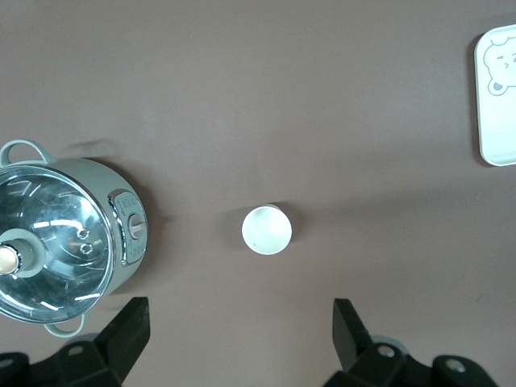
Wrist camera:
[request] Compute the lateral displacement of the pot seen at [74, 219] from the center of the fingertips. Use inches.
[reply] Left 11.4 inches
[request] How far ahead of the fingertips, in the direction they point, is the pot in inches?
[reply] ~13.3 inches
